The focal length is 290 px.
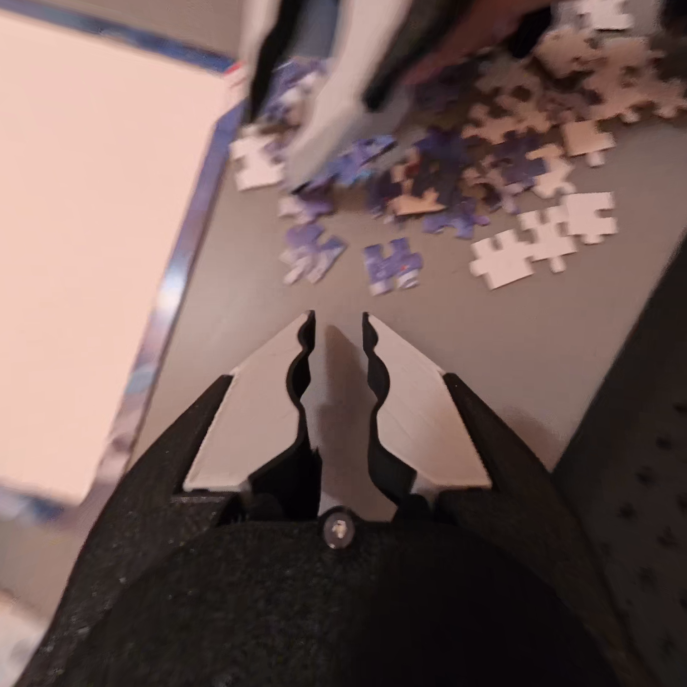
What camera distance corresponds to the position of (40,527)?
0.516 ft

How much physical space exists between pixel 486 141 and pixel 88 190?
0.818ft

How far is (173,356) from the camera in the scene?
168 millimetres

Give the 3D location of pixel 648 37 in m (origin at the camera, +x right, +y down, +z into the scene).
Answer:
(0.208, -0.208, 0.196)

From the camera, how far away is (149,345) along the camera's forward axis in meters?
0.168

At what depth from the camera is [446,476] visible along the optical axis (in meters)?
0.064

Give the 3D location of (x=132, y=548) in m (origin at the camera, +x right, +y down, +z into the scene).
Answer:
(-0.038, 0.037, 0.052)

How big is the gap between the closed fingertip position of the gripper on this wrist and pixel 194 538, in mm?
115

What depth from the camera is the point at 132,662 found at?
0.038 m

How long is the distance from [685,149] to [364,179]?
214 millimetres

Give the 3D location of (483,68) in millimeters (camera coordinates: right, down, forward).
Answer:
(93, -181, 190)

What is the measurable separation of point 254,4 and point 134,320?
16.9 cm

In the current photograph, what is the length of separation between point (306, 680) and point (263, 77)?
0.219 metres

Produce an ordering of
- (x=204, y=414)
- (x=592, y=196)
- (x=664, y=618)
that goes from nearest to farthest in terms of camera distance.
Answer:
(x=204, y=414)
(x=664, y=618)
(x=592, y=196)

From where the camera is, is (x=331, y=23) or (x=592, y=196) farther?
(x=592, y=196)

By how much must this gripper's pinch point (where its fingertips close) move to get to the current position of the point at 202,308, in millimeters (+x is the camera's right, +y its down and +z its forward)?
(-84, -6, 18)

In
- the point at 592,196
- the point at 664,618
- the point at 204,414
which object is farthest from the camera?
the point at 592,196

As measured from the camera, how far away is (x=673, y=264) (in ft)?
0.592

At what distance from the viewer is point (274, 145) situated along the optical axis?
0.181m

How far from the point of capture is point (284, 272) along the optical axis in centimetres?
17.5

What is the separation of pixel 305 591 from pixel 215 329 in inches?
5.95

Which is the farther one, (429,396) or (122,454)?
(122,454)

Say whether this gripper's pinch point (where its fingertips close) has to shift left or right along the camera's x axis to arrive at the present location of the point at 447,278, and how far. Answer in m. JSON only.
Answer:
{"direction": "right", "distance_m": 0.064}

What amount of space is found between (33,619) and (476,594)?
24.0 centimetres

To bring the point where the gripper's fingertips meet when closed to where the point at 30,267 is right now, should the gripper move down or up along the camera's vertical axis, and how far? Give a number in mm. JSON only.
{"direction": "up", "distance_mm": 30}

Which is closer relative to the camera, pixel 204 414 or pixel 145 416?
pixel 204 414

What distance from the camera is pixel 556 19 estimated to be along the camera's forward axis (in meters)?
0.195
